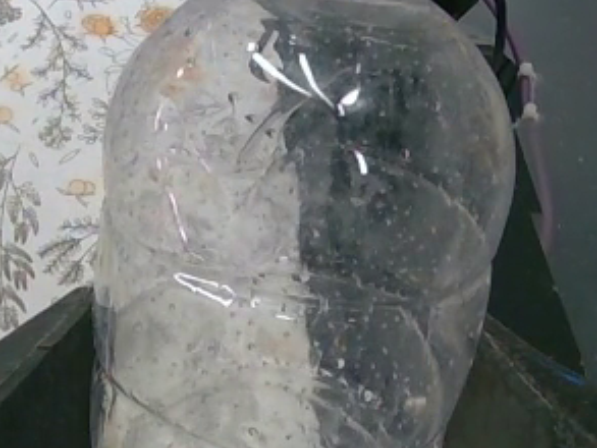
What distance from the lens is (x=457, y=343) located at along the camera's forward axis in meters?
0.111

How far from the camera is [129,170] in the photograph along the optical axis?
0.105 m

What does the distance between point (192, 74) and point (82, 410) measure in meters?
0.060

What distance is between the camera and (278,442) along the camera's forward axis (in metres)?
0.105

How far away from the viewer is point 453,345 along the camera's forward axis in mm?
111

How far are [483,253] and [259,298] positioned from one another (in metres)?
0.033

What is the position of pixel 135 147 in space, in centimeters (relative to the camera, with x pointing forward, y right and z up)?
(10.4, -2.1, 1.0)

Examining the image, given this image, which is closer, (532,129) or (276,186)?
(276,186)

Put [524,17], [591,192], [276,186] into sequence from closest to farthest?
[276,186] < [591,192] < [524,17]

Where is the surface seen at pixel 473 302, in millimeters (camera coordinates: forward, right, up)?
(113, 24, -11)

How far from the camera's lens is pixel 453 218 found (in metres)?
0.104

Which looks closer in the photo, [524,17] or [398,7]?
[398,7]

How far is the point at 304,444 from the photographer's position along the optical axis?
0.343ft

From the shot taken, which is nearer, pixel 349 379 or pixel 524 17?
pixel 349 379

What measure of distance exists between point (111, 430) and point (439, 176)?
0.061m

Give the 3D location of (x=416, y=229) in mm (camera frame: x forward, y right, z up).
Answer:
(101, 15, -1)

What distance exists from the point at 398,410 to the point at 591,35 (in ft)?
1.764

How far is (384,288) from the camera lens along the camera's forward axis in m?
0.101

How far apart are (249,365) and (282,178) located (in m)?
0.024

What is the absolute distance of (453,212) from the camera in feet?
0.340

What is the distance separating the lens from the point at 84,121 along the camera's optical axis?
0.446 m

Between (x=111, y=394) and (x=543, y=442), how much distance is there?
0.061m

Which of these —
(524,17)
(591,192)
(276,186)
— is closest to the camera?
(276,186)
